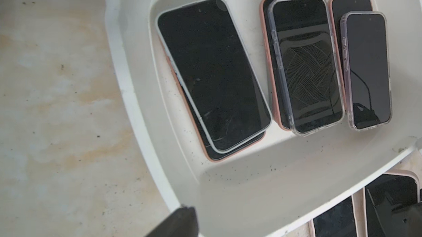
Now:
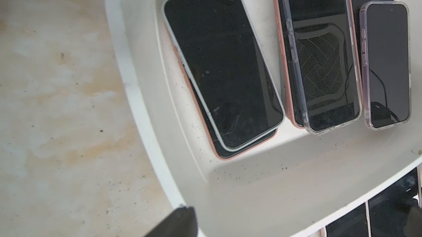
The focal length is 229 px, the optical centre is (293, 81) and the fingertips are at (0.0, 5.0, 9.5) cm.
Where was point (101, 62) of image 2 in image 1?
[98, 72]
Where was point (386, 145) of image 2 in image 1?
[369, 146]
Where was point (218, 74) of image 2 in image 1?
[208, 81]
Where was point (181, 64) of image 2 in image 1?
[173, 73]
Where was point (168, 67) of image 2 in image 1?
[161, 76]
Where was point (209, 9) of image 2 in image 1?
[200, 21]
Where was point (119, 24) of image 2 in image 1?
[117, 37]
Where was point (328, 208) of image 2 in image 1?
[313, 203]
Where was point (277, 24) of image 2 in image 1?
[263, 34]
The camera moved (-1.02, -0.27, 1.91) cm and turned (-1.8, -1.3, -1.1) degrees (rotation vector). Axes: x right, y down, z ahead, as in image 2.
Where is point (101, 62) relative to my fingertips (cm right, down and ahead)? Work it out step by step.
In image 1: (98, 72)
Lens distortion: small
Without the rotation = (98, 72) rotated by (1.8, 1.3, 1.1) degrees = (107, 61)
Disparity in x = 107 - 101 = 6 px, too small to triangulate
Depth ≈ 19.9 cm
Right of the camera = (x - centre x) · depth / focal length = (101 - 293) · 19.9 / 229 = -16.7 cm
Down from the camera = (y - centre y) · depth / focal length = (62 - 81) · 19.9 / 229 = -1.7 cm
From the fingertips = (right, down, depth) - fingertips = (-16.7, -1.7, 19.9) - (0.0, 5.0, 9.5) = (-16.7, -6.7, 10.4) cm
Would the fingertips close on that exact spot? no
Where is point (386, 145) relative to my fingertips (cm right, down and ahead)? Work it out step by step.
In image 1: (369, 146)
Lens distortion: small
Without the rotation = (369, 146) rotated by (1.8, 1.3, 1.1) degrees = (373, 140)
Disparity in x = 373 - 386 = -13 px
Pixels from centre = 373 - 293 = 80 px
Depth = (focal length · move right - pixels from centre · move ahead) / disparity = (229 · (-1.02) - 80 · 1.91) / (-13) = (-233.58 - 152.8) / (-13) = -386.38 / (-13) = 29.7 cm
Right of the camera ≈ 12.0 cm
Down from the camera ≈ 7.8 cm
From the fingertips = (right, down, depth) - fingertips = (12.0, 7.8, 29.7) - (0.0, 5.0, 9.5) = (12.0, 2.8, 20.2) cm
Would the fingertips close on that exact spot? no
